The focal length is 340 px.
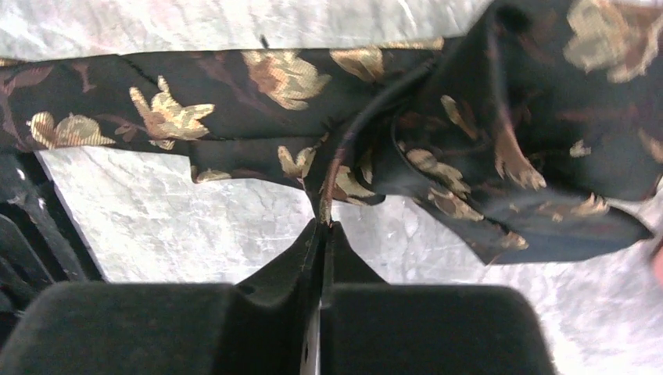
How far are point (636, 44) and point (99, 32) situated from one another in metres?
0.186

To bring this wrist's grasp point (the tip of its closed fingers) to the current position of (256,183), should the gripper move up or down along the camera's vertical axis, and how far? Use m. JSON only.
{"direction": "up", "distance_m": 0.020}

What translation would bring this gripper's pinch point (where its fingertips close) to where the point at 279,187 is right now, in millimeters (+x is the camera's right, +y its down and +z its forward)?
(-25, -18, 29)

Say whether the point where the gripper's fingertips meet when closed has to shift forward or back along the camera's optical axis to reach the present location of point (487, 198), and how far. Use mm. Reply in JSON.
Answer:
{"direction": "back", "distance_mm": 23}

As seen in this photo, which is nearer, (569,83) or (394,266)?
(569,83)

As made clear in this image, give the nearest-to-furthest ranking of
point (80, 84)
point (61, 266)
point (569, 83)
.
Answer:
point (569, 83) < point (80, 84) < point (61, 266)

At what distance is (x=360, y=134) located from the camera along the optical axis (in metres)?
0.134

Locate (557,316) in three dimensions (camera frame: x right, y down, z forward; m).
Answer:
(0.157, 0.093, 0.240)

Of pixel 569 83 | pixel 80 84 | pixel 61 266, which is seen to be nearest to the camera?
pixel 569 83

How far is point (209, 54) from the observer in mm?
120

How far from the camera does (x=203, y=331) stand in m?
0.031

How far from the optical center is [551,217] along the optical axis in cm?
13.5

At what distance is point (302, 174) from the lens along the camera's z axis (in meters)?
0.144

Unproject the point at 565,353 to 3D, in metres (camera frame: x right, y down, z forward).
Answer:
(0.181, 0.133, 0.266)

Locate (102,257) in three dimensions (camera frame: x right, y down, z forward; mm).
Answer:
(-144, 44, 205)

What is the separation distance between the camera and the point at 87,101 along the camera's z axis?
0.404 feet

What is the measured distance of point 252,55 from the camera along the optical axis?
120mm

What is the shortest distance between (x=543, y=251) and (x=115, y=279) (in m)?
0.253

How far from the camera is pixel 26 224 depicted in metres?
0.185

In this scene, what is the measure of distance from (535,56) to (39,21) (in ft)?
0.596

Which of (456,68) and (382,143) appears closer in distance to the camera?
(456,68)

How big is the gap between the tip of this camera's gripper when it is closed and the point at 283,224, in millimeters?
49

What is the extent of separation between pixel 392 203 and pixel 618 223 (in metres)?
0.098

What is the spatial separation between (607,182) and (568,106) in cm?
3.4

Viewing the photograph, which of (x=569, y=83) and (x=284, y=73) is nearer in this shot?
(x=569, y=83)

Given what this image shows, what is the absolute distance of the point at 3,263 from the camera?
0.634ft

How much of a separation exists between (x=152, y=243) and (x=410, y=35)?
0.179m
